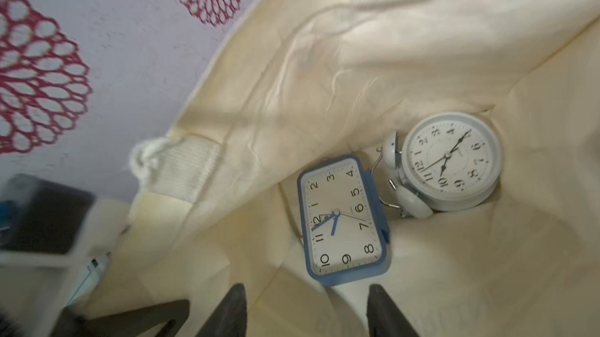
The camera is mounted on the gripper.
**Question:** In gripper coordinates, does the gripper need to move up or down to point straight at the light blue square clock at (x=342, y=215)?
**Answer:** Move down.

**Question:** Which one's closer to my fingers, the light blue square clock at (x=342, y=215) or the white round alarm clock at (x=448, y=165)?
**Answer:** The light blue square clock is nearest.

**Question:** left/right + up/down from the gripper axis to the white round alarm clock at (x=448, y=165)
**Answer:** It's 0.168 m right and 0.045 m down.

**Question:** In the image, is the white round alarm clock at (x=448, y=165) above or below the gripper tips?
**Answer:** The white round alarm clock at (x=448, y=165) appears above the gripper tips in the image.

